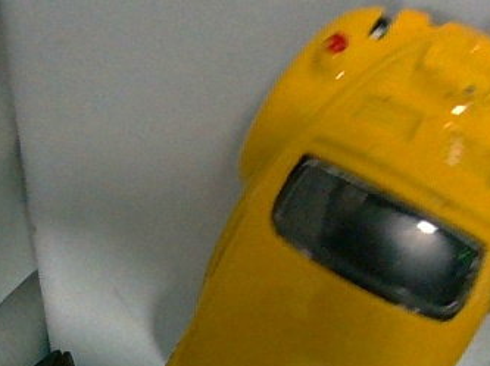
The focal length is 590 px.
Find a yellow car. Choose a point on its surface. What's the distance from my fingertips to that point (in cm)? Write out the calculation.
Where the fingertips would meet: pixel (301, 355), depth ≈ 10.2 cm
Yellow car: pixel (368, 284), depth ≈ 7.3 cm
Forward = object depth - fingertip depth = 7.3 - 10.2 = -2.9 cm
Right of the fingertips ≈ 0.6 cm
Down from the fingertips ≈ -1.5 cm
Straight-line distance = √(forward² + right² + down²) = √((-2.9)² + 0.6² + (-1.5)²) = 3.3 cm
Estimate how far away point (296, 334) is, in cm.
7.9
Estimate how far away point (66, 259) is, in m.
0.148
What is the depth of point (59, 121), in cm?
12.5
